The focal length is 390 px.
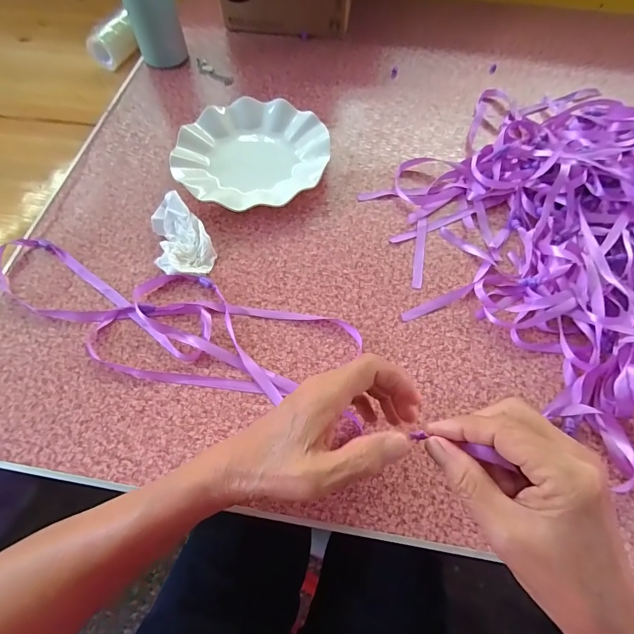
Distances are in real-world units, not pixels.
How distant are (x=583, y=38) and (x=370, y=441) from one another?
74.2 centimetres

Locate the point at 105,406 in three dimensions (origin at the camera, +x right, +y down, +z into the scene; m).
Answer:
(-0.189, 0.080, 0.345)

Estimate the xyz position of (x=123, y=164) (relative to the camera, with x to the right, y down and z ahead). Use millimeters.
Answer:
(-238, -188, 476)

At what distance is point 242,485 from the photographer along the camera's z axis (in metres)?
0.242

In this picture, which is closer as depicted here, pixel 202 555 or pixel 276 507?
pixel 276 507

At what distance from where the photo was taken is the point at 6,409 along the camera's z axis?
0.342m

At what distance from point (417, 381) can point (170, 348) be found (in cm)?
23.4

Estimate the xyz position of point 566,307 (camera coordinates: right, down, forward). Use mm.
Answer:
(236, -9, 366)

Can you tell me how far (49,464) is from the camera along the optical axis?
0.321 metres

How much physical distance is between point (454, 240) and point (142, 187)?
0.369 meters

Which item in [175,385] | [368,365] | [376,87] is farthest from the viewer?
[376,87]

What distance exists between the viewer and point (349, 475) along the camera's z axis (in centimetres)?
22.7

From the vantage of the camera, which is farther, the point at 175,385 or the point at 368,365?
the point at 175,385

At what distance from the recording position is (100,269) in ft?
1.342

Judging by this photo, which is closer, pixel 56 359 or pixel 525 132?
pixel 56 359

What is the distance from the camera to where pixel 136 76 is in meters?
0.561

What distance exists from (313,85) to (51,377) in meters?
0.498

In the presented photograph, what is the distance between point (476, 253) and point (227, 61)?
1.527 ft

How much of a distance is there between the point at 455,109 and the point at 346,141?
0.540 ft

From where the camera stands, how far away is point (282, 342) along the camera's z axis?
0.374 metres

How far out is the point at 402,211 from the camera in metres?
0.448

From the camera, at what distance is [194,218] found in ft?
1.380

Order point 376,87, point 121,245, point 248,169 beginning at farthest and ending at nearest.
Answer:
1. point 376,87
2. point 248,169
3. point 121,245
